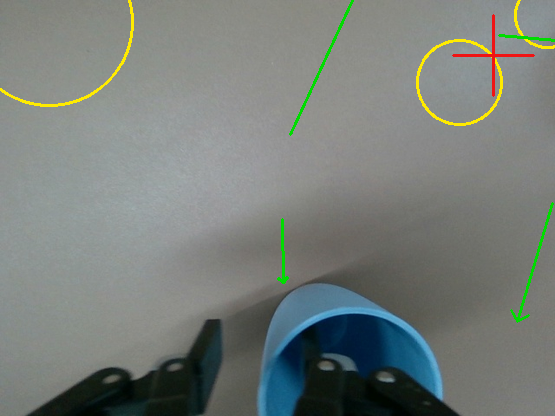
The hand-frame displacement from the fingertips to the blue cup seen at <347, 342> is 2.2 inches right, 1.2 inches down and 2.3 inches forward.
